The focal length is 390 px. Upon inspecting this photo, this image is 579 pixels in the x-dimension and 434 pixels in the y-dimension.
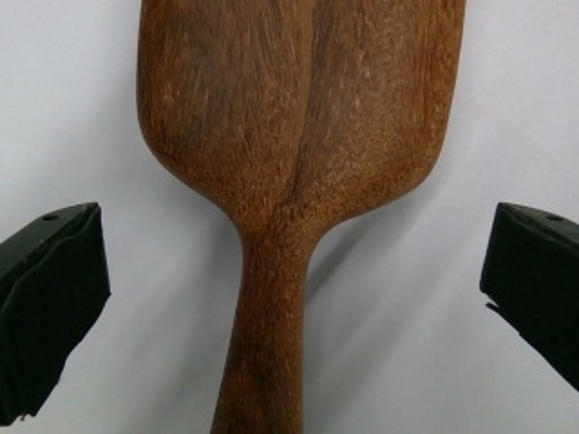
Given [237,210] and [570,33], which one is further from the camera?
[570,33]

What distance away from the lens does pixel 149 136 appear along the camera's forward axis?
0.323 ft

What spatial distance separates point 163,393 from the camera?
0.121m

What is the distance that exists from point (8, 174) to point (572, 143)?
19.1 centimetres

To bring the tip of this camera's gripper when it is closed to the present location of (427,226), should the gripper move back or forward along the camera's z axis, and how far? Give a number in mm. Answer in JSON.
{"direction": "forward", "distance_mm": 20}

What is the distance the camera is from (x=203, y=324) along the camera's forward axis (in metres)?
0.124

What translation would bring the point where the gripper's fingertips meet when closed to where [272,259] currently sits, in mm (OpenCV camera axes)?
(-9, 4, -16)

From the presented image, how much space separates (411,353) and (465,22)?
11.5cm

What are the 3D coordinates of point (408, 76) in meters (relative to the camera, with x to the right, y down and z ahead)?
(0.028, -0.033, 0.093)

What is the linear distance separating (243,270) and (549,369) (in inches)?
4.32

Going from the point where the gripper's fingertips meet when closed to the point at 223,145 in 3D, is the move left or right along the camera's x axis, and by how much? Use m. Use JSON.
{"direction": "left", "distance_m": 0.020}

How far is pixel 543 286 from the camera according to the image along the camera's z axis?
7.8 cm

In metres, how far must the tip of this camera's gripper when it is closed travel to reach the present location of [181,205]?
0.043

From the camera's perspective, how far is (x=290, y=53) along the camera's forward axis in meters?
0.089

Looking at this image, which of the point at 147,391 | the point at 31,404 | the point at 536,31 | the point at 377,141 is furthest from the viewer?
the point at 536,31

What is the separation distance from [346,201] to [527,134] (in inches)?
3.32

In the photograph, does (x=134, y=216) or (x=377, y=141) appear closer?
(x=377, y=141)

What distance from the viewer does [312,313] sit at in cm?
12.7

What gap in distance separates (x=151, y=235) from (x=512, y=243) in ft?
0.327

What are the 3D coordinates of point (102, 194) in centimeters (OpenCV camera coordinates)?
(-6.1, -0.7, 12.4)

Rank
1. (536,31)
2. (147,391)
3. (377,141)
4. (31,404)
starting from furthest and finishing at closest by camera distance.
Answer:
(536,31) > (147,391) > (377,141) > (31,404)

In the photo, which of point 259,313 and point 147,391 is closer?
point 259,313

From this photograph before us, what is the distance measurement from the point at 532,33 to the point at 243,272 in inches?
5.23

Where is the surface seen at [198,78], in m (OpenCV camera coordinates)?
(-0.022, -0.033, 0.092)

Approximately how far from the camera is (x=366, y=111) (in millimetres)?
92

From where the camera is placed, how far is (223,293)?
12.5 cm

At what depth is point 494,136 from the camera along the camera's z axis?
5.42 inches
